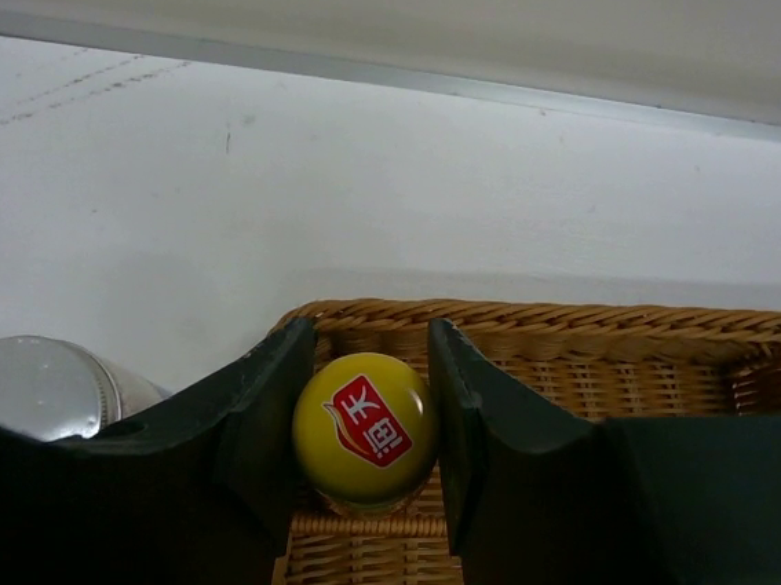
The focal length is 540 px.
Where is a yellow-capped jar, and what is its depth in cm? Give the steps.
Position in the image: (364, 420)
Opposite edges: (318, 375), (418, 489)
Apparent span = sqrt((418 - 318)^2 + (489 - 375)^2) = 152 px
Real span ≈ 3.0 cm
Depth = focal length * real span / apparent span = 540 * 3.0 / 152 = 10.7 cm
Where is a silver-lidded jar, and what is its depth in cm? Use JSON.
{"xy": [43, 387], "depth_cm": 16.5}
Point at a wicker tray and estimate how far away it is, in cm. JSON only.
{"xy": [599, 359], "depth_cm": 31.9}
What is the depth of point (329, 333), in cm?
27.3
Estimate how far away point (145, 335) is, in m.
0.32
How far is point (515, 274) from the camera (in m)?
0.35
